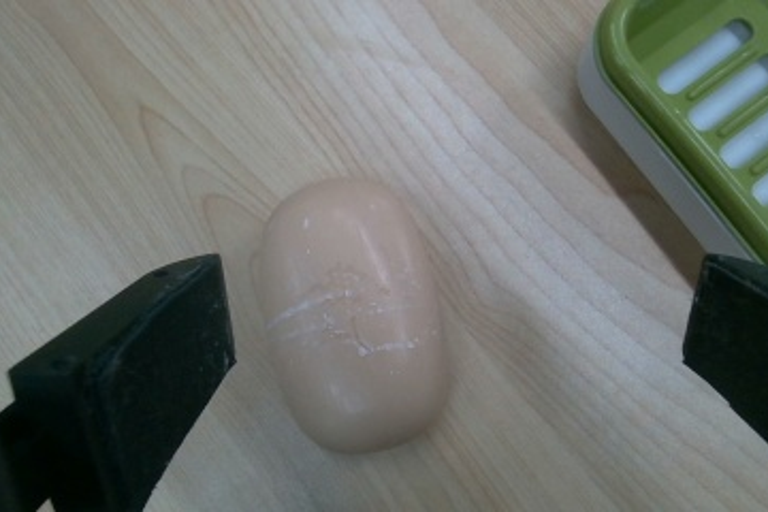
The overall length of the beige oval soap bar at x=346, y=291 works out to 8.7 cm.
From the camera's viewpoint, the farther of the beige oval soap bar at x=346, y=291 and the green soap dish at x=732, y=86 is the green soap dish.
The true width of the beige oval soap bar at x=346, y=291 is 5.4 cm.
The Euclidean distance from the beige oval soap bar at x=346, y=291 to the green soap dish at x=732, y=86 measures 15.8 cm.
